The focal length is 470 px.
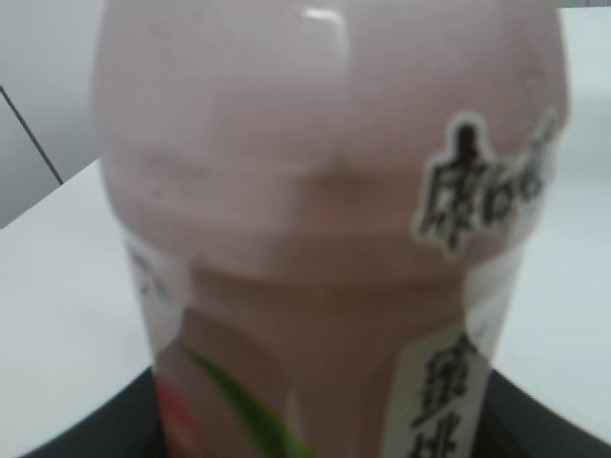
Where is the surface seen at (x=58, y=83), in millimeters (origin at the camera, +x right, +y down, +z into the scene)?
(-255, -134, 489)

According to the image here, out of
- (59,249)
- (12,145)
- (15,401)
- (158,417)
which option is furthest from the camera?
(12,145)

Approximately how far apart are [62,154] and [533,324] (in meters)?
0.482

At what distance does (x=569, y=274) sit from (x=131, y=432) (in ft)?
0.745

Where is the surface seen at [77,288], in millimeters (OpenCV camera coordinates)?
(-141, 47, 293)

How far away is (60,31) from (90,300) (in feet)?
1.070

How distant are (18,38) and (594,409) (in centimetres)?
53.0

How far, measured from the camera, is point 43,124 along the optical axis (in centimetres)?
48.9

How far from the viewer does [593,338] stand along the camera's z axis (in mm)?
206

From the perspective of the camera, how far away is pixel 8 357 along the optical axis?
25.6 cm

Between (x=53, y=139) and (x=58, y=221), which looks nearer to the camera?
(x=58, y=221)

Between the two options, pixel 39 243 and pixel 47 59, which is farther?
pixel 47 59

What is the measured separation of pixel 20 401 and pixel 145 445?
20.7cm

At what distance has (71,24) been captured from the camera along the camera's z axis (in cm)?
48.1

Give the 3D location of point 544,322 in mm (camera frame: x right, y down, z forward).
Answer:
(110, 50, 219)

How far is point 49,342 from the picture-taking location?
10.28 inches

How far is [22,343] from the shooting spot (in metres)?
0.263

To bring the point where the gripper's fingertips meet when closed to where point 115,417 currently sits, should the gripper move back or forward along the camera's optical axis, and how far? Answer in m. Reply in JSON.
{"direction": "back", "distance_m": 0.044}

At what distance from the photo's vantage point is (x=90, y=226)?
346 mm

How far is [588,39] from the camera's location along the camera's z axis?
41.0 centimetres

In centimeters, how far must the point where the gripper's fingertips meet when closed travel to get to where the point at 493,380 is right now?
4.5

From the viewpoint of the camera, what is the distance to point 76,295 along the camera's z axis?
0.289m

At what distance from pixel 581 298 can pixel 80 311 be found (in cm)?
26.8

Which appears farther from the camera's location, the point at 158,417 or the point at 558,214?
the point at 558,214

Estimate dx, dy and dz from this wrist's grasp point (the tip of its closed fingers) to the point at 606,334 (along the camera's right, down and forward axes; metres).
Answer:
(0.128, 0.017, 0.086)

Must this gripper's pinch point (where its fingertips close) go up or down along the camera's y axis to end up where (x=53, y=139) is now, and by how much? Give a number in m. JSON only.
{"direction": "up", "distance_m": 0.113}

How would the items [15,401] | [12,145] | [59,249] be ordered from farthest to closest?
1. [12,145]
2. [59,249]
3. [15,401]
